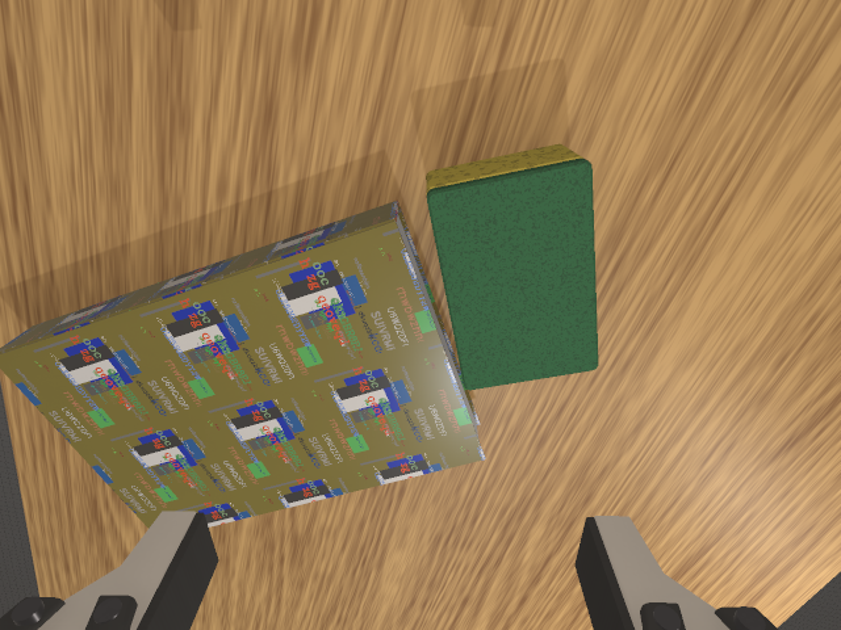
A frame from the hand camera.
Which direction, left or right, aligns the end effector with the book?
left

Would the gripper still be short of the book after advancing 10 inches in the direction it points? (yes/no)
no

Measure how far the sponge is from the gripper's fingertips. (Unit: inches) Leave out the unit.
4.5

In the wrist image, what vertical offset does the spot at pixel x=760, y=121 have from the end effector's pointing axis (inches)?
up by 3.1

